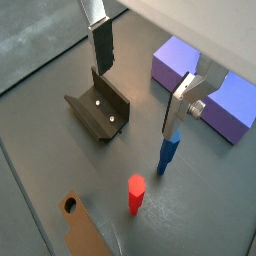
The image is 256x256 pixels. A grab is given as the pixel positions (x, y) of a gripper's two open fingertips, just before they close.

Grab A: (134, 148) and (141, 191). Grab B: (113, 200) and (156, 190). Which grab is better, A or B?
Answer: B

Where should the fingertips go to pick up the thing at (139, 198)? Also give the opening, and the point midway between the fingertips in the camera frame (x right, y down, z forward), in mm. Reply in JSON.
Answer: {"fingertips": [[120, 190], [150, 199]], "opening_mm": 44, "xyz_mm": [15, 71, 220]}

